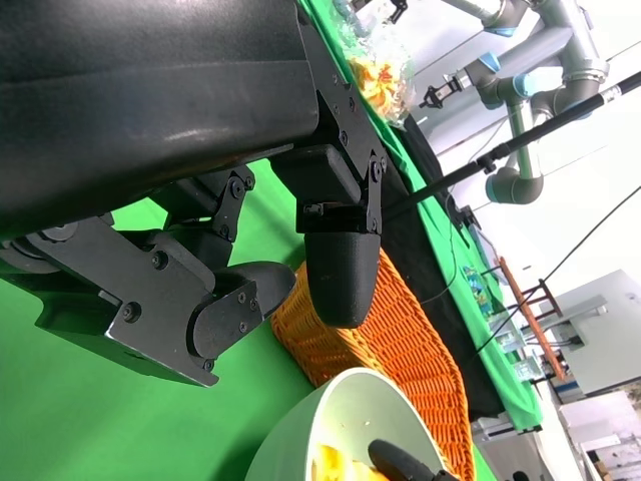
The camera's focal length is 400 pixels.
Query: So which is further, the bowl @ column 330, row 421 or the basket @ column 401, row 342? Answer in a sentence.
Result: Checking the bowl @ column 330, row 421 against the basket @ column 401, row 342, the farther from the camera turns out to be the basket.
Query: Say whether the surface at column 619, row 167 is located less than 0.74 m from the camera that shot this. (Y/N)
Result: N
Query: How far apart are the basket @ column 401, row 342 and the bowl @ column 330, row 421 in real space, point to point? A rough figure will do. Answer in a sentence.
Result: The basket @ column 401, row 342 and the bowl @ column 330, row 421 are 0.19 m apart.
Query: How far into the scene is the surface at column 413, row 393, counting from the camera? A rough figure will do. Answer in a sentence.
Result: Relative to the camera, the surface at column 413, row 393 sits at a depth of 0.49 m.
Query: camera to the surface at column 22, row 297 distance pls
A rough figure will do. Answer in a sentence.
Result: Along the camera's viewing axis, the surface at column 22, row 297 is 0.21 m out.
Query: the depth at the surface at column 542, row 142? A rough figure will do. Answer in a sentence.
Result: Relative to the camera, the surface at column 542, row 142 sits at a depth of 1.89 m.
